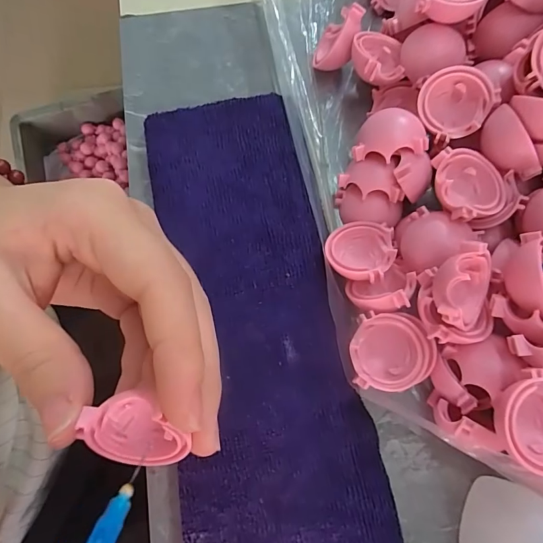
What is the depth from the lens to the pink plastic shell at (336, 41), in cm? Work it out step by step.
Edge pixels: (353, 3), (329, 71)
Physical size across the line of sight ≈ 3.6 cm
Size in pixels = √((353 - 329)² + (71 - 3)²) = 72 px
Focal length ≈ 390 px
Depth = focal length · physical size / size in pixels = 390 · 3.6 / 72 = 19.5 cm
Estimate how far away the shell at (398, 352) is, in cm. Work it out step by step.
Edge pixels: (349, 352), (437, 352)
Physical size across the line of sight ≈ 3.6 cm
Size in pixels = 437 - 349 = 88 px
Depth = focal length · physical size / size in pixels = 390 · 3.6 / 88 = 16.0 cm
